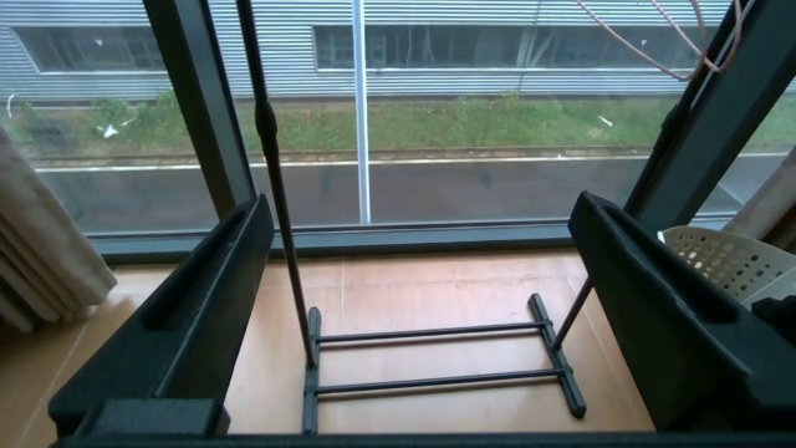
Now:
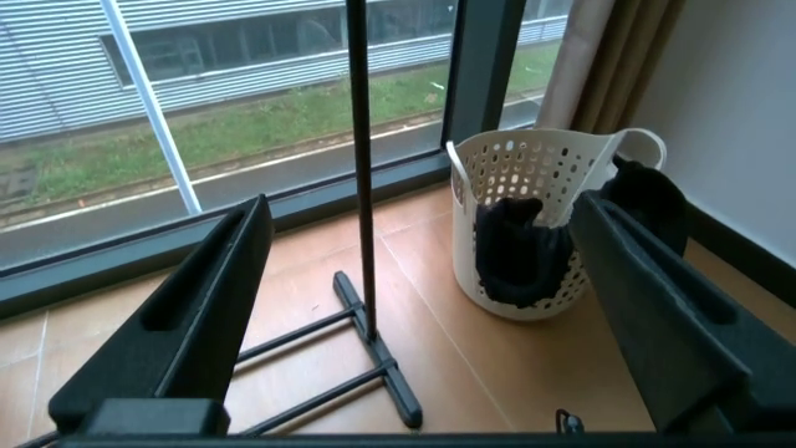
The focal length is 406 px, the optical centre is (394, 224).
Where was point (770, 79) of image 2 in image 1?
out of view
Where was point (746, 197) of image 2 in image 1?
out of view
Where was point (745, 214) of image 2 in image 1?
out of view
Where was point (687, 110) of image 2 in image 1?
out of view
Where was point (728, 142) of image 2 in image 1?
out of view
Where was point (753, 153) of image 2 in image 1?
out of view
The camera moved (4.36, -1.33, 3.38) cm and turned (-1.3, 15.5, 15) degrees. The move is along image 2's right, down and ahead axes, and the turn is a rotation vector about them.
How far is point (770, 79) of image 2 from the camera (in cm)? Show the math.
Match in image 1: out of view, so can't triangulate
Estimated depth ≈ 93.0 cm
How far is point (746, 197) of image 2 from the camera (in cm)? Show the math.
Match in image 1: out of view, so can't triangulate
Estimated depth ≈ 102.4 cm
